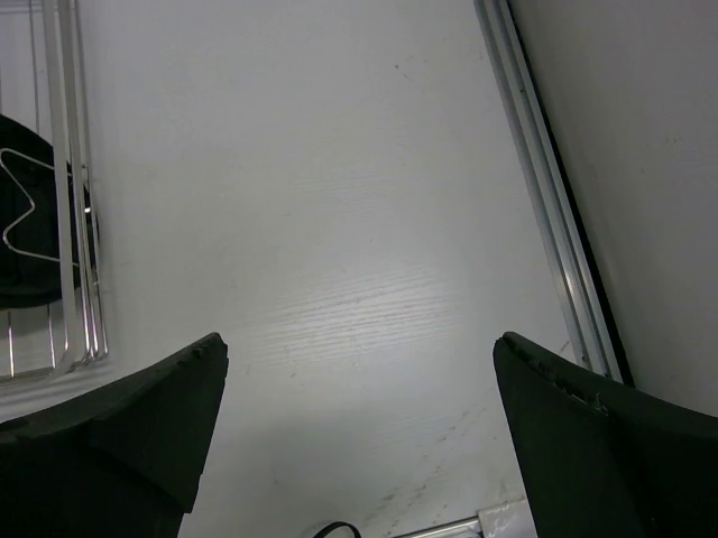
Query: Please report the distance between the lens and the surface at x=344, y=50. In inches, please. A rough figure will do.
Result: About 18 inches.
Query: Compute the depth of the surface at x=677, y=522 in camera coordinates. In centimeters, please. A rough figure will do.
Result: About 6 centimeters.
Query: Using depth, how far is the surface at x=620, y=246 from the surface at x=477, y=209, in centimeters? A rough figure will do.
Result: About 16 centimeters.
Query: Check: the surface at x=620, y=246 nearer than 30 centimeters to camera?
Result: No.
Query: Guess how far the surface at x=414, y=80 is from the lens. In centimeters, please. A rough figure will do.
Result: About 46 centimeters.
